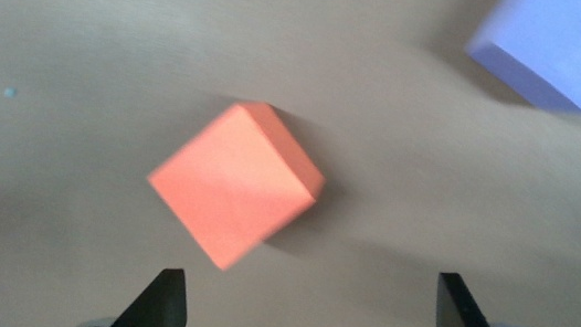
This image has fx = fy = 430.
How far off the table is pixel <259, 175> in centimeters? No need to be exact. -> 6 cm
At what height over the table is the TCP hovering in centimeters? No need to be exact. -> 11 cm
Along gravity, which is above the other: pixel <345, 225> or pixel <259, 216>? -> pixel <259, 216>
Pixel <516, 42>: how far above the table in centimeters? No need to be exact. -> 6 cm
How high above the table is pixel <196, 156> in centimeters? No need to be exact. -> 6 cm
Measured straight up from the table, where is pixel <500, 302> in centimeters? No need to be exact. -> 0 cm
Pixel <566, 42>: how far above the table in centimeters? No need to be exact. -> 7 cm
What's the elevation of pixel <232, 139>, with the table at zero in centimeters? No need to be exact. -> 6 cm
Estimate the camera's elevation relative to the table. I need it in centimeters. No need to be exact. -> 27 cm
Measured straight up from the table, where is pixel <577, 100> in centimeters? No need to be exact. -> 6 cm
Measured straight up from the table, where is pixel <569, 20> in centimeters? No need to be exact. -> 7 cm
